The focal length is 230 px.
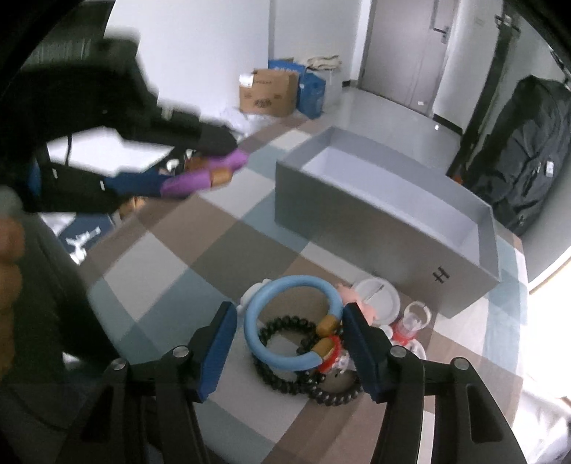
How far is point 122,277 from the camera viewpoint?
152mm

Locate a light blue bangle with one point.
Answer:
[284,323]

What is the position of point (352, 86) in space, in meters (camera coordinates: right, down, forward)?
(0.730, -1.632, 2.077)

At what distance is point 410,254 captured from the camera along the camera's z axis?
0.13 metres

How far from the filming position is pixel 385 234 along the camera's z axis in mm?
137

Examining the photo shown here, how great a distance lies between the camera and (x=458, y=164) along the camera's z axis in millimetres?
801

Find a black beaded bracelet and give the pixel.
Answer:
(307, 378)

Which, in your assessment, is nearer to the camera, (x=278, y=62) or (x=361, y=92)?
(x=278, y=62)

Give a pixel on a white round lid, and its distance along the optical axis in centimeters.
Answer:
(375, 297), 15.5 centimeters

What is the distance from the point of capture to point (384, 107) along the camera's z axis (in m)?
1.71

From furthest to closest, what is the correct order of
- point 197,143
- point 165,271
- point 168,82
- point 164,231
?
1. point 168,82
2. point 164,231
3. point 165,271
4. point 197,143

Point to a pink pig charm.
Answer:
(358, 302)

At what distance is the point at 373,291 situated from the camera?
0.518 ft

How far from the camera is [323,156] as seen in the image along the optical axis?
22.6 cm

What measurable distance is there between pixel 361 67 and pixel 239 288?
2.63 metres

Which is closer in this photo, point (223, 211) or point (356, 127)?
point (223, 211)

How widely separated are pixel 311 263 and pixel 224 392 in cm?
11.4

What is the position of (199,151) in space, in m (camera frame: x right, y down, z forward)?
(-0.037, -0.035, 0.089)

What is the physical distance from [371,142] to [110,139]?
0.93 meters

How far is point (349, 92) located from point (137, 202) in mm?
2089

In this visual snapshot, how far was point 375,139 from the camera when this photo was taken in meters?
1.25
